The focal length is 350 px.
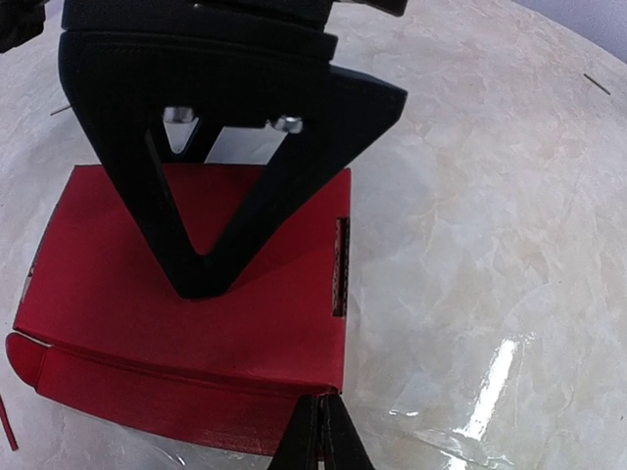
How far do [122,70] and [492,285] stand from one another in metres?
0.144

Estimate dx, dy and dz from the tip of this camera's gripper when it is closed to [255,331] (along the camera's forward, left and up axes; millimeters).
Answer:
(5, 19, 22)

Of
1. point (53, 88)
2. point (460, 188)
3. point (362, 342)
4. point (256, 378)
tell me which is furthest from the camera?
point (53, 88)

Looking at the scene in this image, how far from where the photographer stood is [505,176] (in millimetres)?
159

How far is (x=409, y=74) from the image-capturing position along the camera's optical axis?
199 mm

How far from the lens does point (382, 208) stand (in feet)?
0.492

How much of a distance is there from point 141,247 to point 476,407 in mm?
135

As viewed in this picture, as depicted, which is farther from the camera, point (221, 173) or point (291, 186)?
point (221, 173)

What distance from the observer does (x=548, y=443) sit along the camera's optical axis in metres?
0.098

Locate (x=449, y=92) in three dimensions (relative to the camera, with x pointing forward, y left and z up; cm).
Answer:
(19.1, -8.3, 8.9)

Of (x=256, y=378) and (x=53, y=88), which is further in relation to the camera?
(x=53, y=88)

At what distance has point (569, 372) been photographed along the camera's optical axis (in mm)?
111

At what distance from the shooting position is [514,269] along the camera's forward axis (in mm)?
134

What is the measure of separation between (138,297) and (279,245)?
5.1cm

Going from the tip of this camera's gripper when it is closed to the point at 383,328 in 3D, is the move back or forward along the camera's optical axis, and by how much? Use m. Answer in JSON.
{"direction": "forward", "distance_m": 0.030}

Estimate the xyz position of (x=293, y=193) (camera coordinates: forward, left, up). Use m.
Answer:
(0.078, 0.005, 0.010)

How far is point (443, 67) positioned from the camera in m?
0.205

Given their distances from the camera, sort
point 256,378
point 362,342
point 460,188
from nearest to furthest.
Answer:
1. point 256,378
2. point 362,342
3. point 460,188

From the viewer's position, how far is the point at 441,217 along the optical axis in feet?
0.483

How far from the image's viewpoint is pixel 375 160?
0.535 ft

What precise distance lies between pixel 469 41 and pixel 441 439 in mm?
270

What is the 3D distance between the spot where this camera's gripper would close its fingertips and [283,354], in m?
0.019

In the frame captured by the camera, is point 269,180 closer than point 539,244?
Yes

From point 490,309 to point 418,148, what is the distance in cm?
8.7

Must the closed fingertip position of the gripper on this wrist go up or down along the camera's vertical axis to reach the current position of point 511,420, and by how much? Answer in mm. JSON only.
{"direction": "down", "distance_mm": 20}

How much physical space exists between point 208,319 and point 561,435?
0.472 feet

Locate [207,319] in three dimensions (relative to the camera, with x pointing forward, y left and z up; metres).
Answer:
(0.101, 0.033, -0.026)
